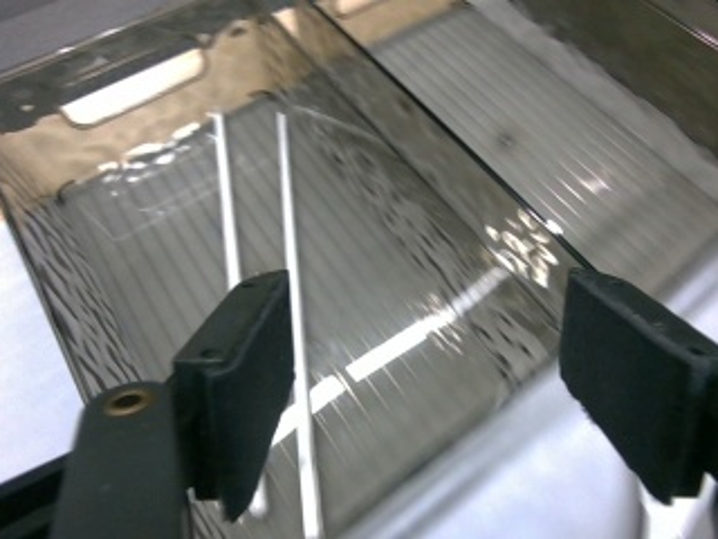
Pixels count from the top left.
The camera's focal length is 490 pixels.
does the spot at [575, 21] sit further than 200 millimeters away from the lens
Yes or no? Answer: yes
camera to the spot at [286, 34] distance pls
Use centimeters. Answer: approximately 26.1 centimeters
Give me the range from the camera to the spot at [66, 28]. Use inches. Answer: approximately 54.1 inches
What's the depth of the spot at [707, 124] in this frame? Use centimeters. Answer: approximately 28.2 centimeters
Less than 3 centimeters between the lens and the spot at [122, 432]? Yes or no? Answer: no
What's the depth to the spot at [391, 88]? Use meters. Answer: approximately 0.240 meters
